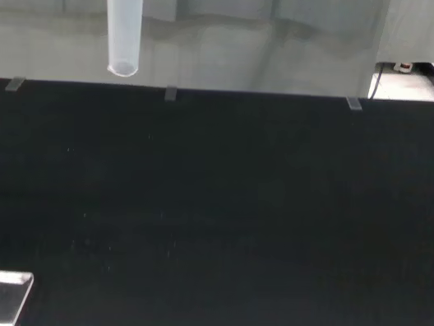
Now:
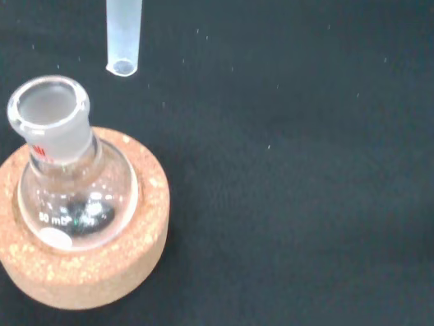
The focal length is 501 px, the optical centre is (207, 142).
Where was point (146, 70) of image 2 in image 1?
out of view
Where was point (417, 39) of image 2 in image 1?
out of view
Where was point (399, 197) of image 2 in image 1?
out of view
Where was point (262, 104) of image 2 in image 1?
out of view
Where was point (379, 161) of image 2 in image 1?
out of view
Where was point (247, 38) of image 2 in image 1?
out of view
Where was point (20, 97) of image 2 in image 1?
out of view
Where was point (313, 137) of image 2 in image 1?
out of view
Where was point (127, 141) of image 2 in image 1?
out of view
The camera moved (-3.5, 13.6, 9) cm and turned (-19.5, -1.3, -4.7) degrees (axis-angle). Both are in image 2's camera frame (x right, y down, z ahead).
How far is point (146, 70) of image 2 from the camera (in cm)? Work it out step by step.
Match in image 1: out of view, so can't triangulate
Depth ≈ 31.3 cm
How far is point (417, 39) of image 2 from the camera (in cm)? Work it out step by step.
Match in image 1: out of view, so can't triangulate
Depth ≈ 35.7 cm
